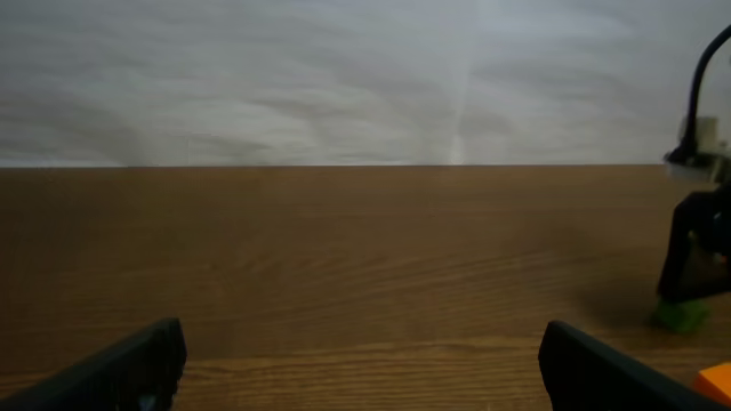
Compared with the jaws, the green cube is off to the right.
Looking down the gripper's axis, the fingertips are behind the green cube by 20.4 cm.
